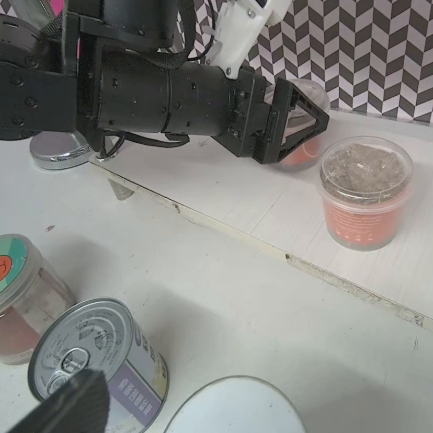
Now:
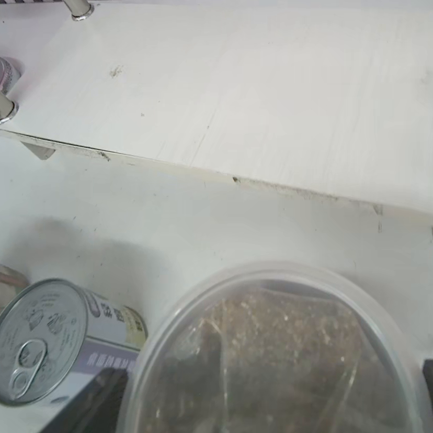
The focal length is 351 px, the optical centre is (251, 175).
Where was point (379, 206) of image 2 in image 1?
[421, 318]
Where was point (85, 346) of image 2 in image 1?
[122, 369]
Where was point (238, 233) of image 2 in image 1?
[276, 312]
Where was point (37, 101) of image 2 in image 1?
[132, 152]
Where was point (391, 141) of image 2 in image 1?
out of view
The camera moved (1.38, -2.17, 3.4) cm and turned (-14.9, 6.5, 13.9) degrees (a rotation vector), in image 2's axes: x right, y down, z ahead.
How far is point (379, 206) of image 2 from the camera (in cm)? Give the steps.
In image 1: (421, 318)
Lens distortion: small, but non-square pixels can throw off triangulation
Depth ≈ 24.2 cm
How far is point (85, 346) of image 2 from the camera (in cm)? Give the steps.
In image 1: (122, 369)
Lens distortion: small, but non-square pixels can throw off triangulation
Depth ≈ 22.2 cm
